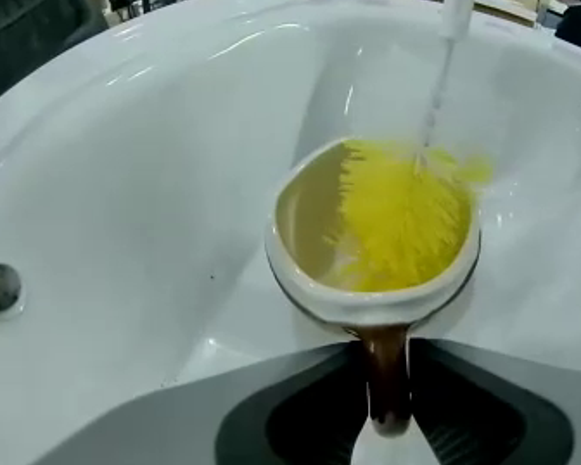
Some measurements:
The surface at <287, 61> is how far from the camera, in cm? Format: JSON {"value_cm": 17.0}
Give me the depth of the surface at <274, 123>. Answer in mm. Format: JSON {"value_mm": 183}
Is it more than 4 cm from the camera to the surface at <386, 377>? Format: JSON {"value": true}
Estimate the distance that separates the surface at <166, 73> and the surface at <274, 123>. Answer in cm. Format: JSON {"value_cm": 7.7}
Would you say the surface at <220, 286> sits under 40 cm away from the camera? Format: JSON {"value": true}
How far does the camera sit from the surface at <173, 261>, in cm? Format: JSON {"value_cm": 16.2}
